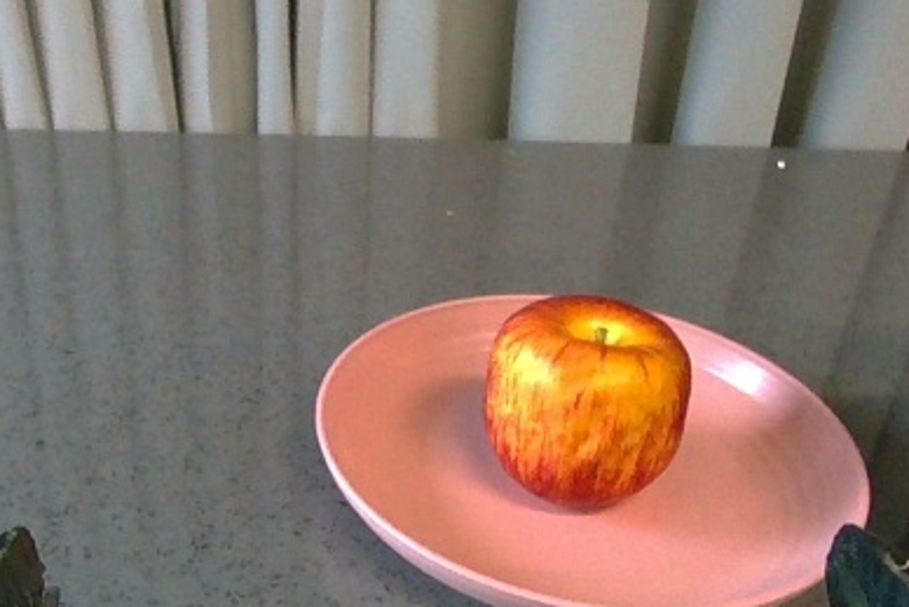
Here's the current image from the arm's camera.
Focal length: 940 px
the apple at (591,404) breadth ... 6.6 centimeters
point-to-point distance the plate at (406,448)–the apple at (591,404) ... 8.5 centimeters
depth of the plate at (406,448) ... 36.0 centimeters
